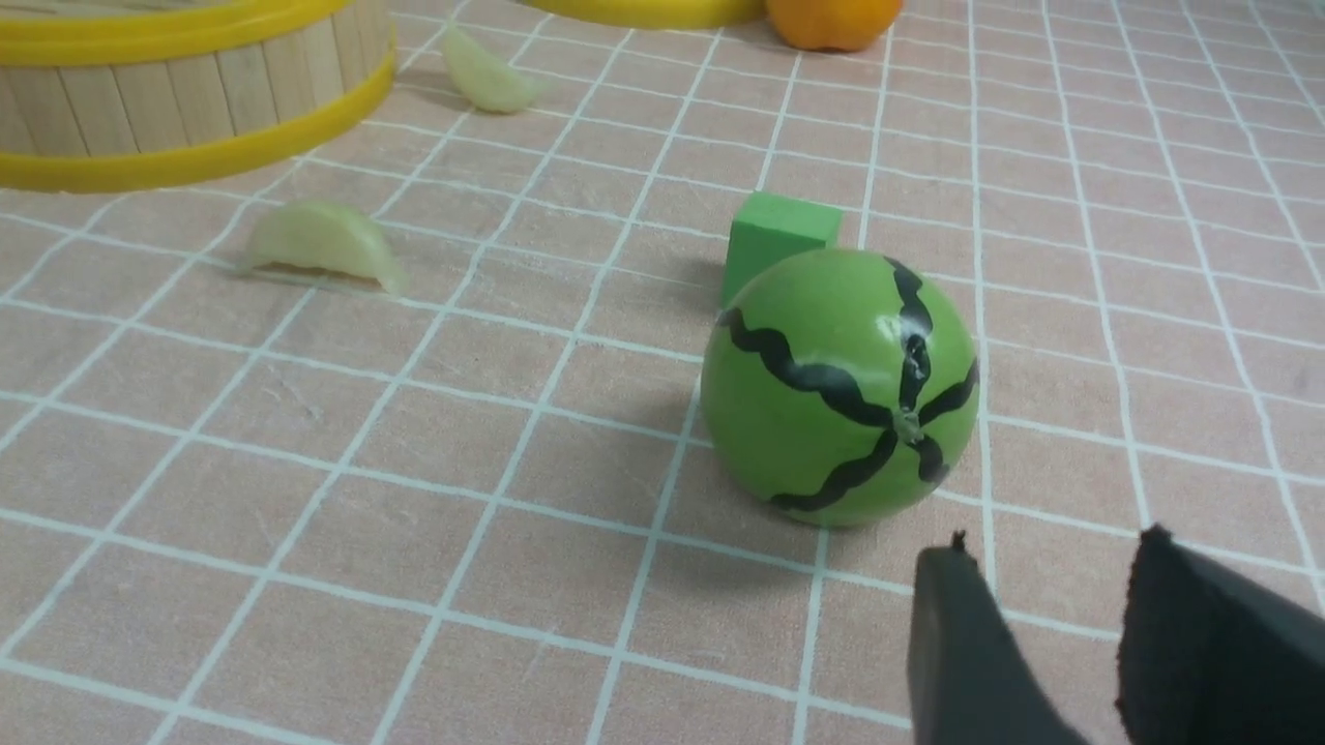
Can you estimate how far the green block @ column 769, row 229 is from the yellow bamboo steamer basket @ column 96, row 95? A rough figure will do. 26 centimeters.
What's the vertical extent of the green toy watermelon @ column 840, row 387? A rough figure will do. 8 centimeters.
